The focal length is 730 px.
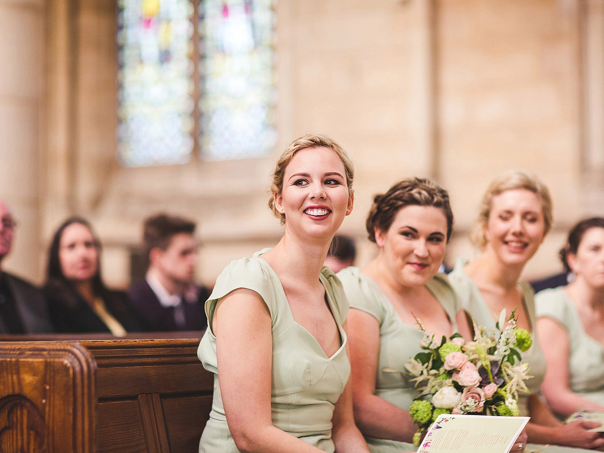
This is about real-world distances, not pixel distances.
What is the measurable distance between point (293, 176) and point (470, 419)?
0.92m

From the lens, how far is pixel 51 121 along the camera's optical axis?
9342mm

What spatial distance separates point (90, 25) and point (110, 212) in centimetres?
246

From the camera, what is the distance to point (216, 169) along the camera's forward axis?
9.01 meters

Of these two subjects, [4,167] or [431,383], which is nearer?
[431,383]

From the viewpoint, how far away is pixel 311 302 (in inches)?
94.2

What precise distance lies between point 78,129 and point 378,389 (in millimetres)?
7550

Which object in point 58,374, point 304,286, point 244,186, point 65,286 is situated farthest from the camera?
point 244,186

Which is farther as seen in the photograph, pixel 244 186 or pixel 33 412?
pixel 244 186

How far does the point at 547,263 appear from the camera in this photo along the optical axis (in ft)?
23.4

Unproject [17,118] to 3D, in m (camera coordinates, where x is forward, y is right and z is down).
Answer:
(7.99, -3.11, -1.18)

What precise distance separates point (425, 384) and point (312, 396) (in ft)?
2.27

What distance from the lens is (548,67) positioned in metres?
7.26

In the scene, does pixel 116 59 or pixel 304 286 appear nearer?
pixel 304 286

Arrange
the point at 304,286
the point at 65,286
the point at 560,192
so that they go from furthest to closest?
the point at 560,192 > the point at 65,286 > the point at 304,286

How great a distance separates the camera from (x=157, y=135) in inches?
373

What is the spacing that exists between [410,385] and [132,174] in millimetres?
7197

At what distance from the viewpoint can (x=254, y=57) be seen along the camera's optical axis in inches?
356

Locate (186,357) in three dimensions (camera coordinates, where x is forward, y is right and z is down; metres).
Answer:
(2.56, -0.40, 0.46)

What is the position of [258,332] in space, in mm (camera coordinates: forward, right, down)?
(2128, -126, 306)

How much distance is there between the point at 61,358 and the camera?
1.86 m

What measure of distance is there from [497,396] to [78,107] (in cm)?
804

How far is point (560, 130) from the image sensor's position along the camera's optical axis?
7.18 metres
